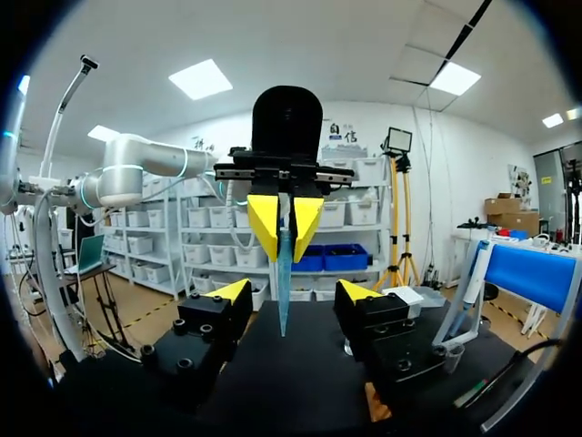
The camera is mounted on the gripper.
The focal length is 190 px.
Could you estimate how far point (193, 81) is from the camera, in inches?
62.0 inches.
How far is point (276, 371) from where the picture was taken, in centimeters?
31.0 centimeters.
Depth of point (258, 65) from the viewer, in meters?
1.567 meters.
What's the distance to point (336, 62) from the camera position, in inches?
60.5 inches.
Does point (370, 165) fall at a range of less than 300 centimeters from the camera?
Yes.
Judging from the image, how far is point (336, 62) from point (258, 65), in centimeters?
81.7 centimeters.
